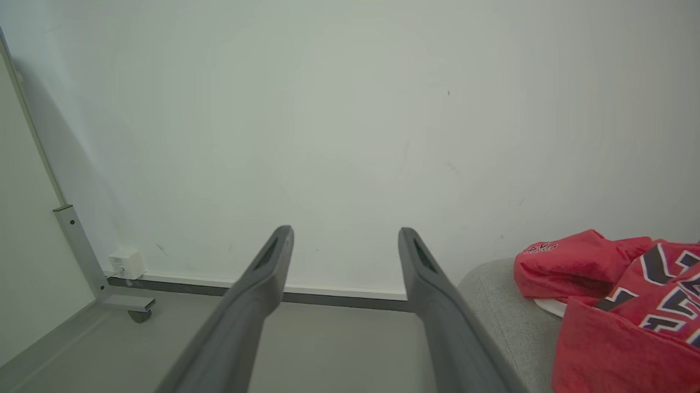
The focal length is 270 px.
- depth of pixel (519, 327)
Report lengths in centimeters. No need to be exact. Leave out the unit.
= 31
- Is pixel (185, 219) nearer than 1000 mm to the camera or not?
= Yes.
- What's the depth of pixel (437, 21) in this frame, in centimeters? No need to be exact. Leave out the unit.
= 50
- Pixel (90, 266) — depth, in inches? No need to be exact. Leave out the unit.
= 30
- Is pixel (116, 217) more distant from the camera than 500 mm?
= Yes.
